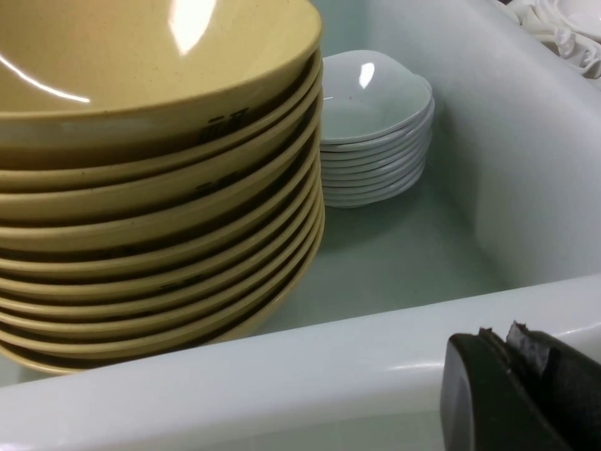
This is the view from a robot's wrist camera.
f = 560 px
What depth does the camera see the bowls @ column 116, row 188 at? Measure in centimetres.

20.8

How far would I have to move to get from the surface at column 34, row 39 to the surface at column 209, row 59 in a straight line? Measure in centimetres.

10.1

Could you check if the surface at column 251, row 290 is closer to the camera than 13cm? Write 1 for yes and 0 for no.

0

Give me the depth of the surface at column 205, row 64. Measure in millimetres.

328

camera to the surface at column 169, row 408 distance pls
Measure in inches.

7.5

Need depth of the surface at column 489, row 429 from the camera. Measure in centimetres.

8.4

